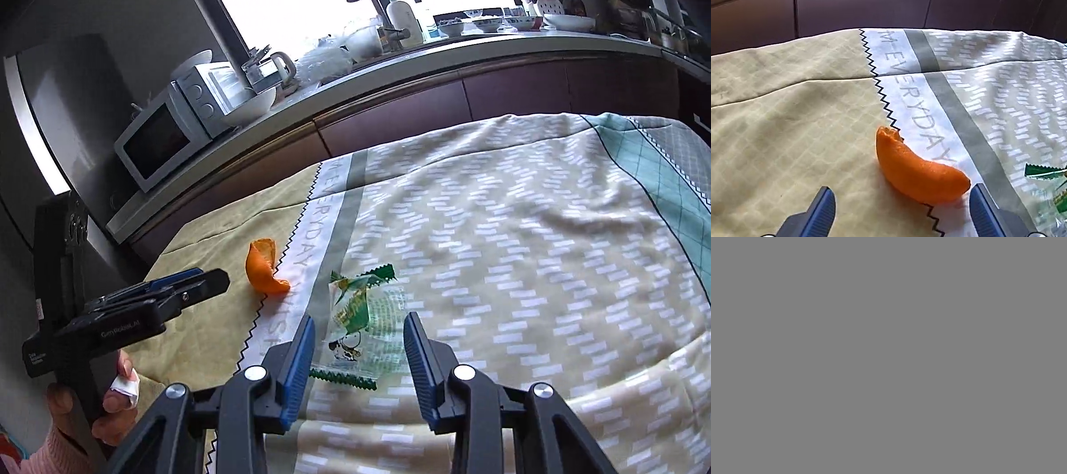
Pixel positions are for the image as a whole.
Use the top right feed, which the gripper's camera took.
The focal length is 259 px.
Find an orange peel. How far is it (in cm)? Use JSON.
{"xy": [919, 174], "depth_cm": 15.3}
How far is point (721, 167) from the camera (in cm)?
14.9
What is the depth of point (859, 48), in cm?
26.1
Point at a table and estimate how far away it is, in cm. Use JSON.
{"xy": [711, 126], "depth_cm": 17.1}
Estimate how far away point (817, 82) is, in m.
0.217
